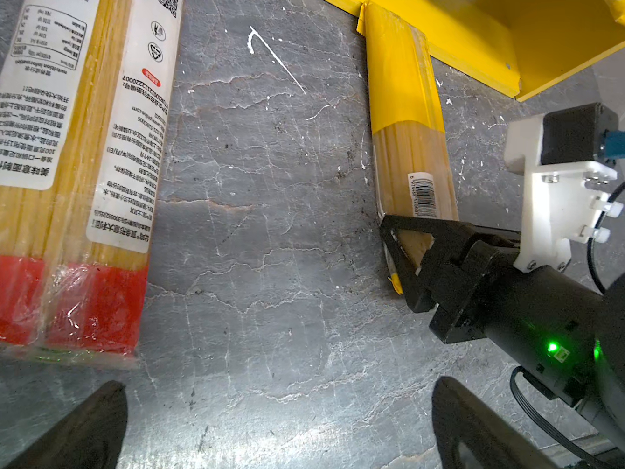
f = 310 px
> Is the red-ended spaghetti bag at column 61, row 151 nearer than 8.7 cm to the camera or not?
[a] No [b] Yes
[a]
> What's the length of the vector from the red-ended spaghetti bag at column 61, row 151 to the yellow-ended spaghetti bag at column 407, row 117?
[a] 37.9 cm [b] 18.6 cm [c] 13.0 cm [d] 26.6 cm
[d]
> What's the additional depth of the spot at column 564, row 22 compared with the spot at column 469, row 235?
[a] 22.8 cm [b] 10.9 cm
[a]
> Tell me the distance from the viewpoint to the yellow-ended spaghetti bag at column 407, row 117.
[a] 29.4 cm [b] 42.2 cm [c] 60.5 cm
[a]
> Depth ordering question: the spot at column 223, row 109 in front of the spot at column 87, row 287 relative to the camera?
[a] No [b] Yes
[a]
